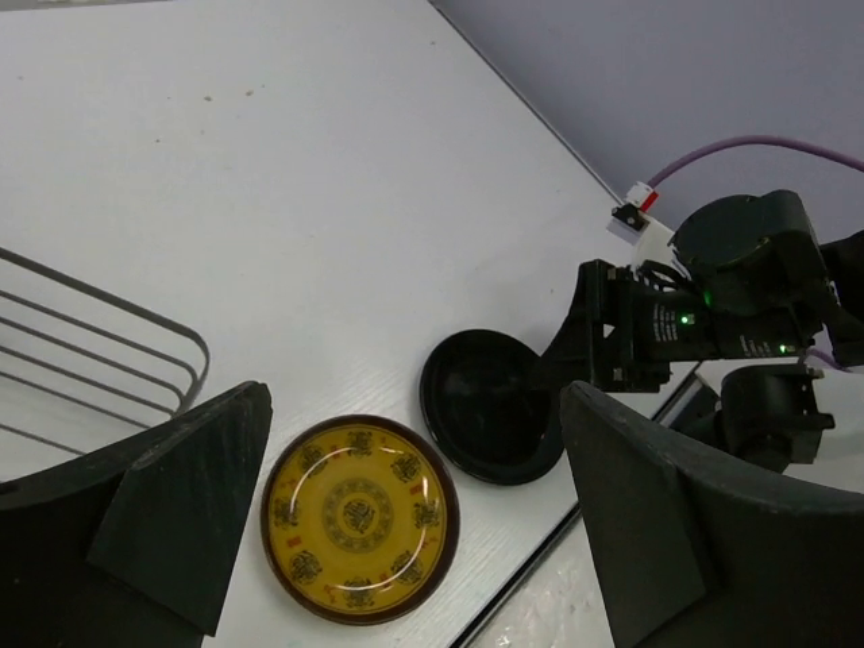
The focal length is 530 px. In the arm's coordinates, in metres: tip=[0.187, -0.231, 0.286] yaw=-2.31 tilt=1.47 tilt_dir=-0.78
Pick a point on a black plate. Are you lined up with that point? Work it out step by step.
Black plate: at (496, 428)
Going straight down, the gripper lands at: (287, 552)
Error right in the image ≈ 0.167 m
Error up in the image ≈ 0.116 m
Image right, in the arm's axes = (cos(yaw), sin(yaw)) = (cos(-2.31), sin(-2.31)) = (-0.674, -0.739)
Image up, in the arm's axes = (-sin(yaw), cos(yaw)) = (0.739, -0.674)
Move = error right * image right + error up * image up = 0.167 * (-0.674, -0.739) + 0.116 * (0.739, -0.674) = (-0.027, -0.202) m
Target = tip + move = (0.187, -0.231) + (-0.027, -0.202) = (0.160, -0.433) m
Distance to move = sqrt((-0.027)^2 + (-0.202)^2) = 0.204 m
Lined up (within 0.02 m)? 0.204 >= 0.02, so no
